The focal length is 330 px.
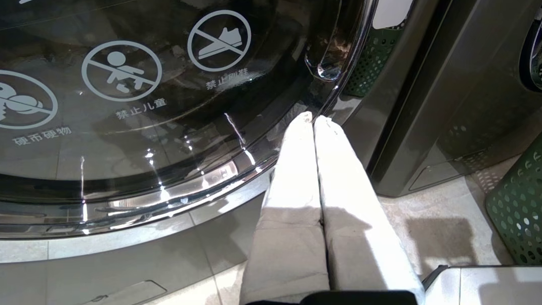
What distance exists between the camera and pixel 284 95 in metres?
0.350

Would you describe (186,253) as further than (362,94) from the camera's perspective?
Yes

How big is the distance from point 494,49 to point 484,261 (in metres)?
0.508

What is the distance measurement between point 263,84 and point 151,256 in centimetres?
31.8

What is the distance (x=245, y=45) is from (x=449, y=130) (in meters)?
0.437

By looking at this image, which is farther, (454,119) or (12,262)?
(454,119)

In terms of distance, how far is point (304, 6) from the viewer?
0.897 feet

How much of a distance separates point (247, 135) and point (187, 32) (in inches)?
5.75

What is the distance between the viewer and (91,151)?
0.294 meters

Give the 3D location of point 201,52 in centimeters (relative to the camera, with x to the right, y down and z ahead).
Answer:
(-5.3, -7.8, 25.9)

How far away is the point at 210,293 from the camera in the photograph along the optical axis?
2.260 ft

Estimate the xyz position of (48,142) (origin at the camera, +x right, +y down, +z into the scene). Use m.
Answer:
(-0.176, -0.008, 0.268)

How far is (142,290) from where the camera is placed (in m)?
0.597

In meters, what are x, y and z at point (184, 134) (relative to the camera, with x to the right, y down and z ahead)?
(-0.082, -0.018, 0.322)

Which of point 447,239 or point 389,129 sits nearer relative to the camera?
point 389,129

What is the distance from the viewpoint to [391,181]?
70.7 cm

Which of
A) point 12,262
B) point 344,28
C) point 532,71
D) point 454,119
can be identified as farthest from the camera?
point 454,119

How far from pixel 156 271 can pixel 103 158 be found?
0.301 m

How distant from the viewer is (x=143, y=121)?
0.289 m

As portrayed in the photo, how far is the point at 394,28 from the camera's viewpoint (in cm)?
31.7

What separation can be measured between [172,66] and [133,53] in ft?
0.097

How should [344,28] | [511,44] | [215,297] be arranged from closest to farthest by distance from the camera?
[344,28] < [511,44] < [215,297]

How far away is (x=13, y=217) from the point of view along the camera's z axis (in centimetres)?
31.2
